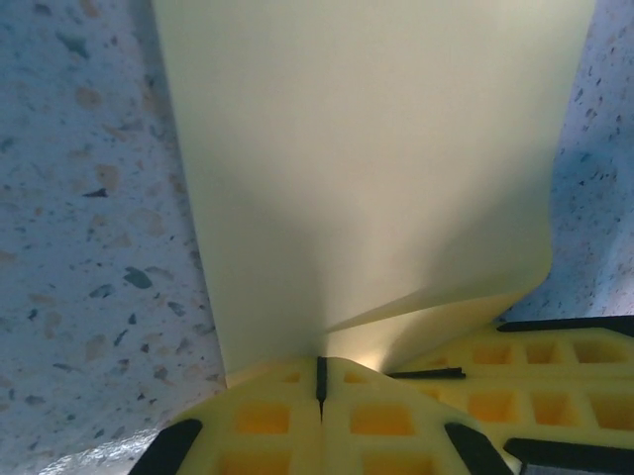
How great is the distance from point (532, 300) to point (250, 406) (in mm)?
102

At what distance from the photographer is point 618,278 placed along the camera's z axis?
15.1 cm

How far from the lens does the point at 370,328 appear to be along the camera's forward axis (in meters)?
0.096

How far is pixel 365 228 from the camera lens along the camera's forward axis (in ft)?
0.276

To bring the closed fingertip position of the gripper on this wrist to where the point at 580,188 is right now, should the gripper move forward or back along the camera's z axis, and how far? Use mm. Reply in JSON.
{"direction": "forward", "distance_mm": 23}

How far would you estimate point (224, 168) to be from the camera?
66 millimetres

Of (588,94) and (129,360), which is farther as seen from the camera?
(588,94)

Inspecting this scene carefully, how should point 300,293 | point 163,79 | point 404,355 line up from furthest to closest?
point 404,355, point 300,293, point 163,79

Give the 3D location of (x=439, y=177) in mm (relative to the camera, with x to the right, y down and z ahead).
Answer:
(28, -14, 88)

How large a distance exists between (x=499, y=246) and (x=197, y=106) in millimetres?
87

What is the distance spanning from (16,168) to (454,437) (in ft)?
0.247

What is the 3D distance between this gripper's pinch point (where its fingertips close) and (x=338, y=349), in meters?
0.008

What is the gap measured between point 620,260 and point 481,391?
99mm

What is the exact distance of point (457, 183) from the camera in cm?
9.1

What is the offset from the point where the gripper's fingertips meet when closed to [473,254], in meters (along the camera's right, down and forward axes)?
(0.040, -0.029, 0.009)

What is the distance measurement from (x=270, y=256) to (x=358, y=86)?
0.036 m

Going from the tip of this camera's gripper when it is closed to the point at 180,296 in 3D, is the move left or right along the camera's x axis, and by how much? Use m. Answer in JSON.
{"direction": "left", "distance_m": 0.027}

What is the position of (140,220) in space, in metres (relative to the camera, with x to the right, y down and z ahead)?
(-0.029, -0.003, 0.063)

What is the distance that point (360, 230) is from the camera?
3.29 inches

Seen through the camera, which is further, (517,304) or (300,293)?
(517,304)

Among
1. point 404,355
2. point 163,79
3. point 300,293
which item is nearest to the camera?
point 163,79

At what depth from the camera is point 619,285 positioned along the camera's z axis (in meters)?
0.153

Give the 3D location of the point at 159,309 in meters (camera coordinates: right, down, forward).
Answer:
(-0.029, 0.013, 0.071)

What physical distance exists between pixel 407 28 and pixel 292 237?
0.045 metres

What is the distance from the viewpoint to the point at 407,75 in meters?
0.075

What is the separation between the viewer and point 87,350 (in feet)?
0.221
